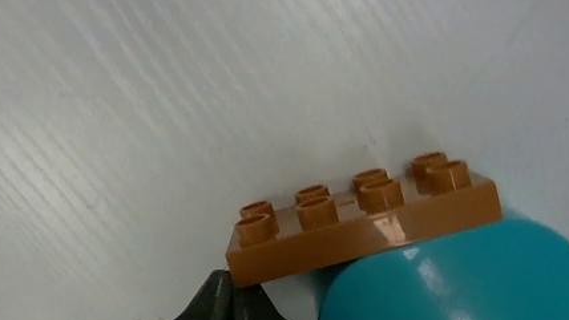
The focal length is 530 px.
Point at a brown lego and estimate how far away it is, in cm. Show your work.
Pixel: (440, 198)
Edges: (228, 249), (489, 180)
Apparent size = √((489 - 228)² + (249 - 180)²) = 270 px
True size ≈ 6.3 cm
Depth = focal length × true size / apparent size = 530 × 6.3 / 270 = 12.4 cm
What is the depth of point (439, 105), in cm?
14.1
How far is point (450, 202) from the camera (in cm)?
12.0
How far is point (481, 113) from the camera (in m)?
0.14
